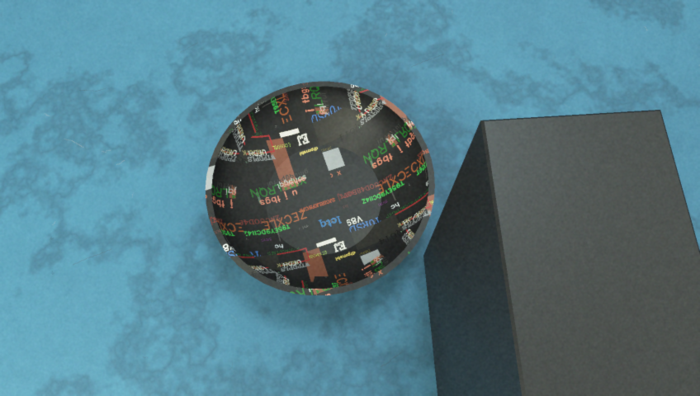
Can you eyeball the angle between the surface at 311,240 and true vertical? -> 90 deg
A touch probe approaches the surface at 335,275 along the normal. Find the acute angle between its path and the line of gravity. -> 45 deg
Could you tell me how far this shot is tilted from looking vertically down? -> 20 deg
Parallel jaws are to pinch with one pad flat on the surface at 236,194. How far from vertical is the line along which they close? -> 44 deg
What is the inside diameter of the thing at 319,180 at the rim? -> 12 centimetres
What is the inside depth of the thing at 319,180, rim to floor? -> 3 centimetres
